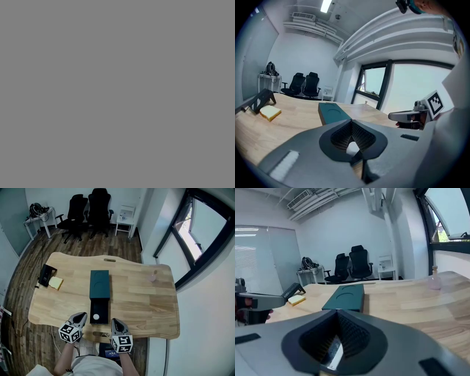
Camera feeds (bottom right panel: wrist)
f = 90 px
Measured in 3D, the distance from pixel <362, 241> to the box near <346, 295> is 2.29 metres.
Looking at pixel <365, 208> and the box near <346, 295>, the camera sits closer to the box near <346, 295>.
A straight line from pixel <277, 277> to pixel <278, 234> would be 1.43 metres long.
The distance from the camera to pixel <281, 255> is 2.11 metres.
